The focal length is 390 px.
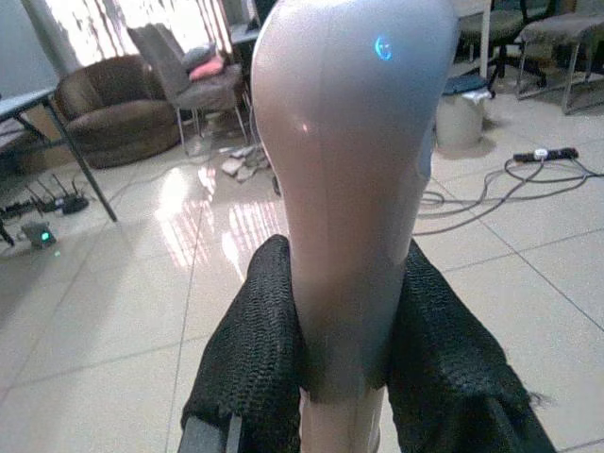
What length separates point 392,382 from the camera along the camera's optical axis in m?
0.075

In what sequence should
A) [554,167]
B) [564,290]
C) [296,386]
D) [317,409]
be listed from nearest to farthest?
[296,386] → [317,409] → [564,290] → [554,167]

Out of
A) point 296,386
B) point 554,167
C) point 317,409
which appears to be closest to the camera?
point 296,386

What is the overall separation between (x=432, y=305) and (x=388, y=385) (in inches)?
0.95

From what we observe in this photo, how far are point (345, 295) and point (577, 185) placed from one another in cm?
157.8

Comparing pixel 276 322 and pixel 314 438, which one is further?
pixel 314 438

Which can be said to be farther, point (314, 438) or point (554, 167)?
point (554, 167)

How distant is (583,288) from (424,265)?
1.134m

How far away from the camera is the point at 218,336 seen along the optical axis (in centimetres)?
6.4

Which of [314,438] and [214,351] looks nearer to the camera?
[214,351]

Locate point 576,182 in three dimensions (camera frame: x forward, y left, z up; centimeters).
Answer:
(134.1, -94.7, 15.7)

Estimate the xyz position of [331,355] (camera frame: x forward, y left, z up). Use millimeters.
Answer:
(68, -5, -23)

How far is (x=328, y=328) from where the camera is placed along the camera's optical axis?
65 millimetres

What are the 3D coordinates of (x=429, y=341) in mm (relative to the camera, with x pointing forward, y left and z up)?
(62, -20, -18)

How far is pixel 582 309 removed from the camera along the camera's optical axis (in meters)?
0.927

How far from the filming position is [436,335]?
0.062 m

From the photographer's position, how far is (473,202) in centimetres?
136.7

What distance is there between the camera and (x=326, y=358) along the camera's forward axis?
0.226ft

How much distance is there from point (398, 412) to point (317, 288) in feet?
0.100

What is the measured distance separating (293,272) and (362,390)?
29mm

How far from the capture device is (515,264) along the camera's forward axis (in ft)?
3.541

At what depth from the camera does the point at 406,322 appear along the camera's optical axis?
6.8 centimetres

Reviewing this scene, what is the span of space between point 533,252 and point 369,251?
1237 mm
